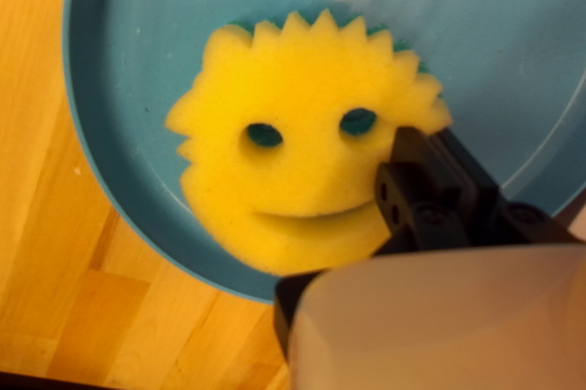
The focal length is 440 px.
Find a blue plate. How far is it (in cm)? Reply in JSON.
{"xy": [513, 37], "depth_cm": 19.8}
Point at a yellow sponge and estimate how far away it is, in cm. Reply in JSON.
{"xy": [297, 170], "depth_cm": 15.8}
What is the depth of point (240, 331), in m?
0.272
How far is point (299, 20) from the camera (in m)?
0.141
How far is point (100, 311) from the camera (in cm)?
24.8
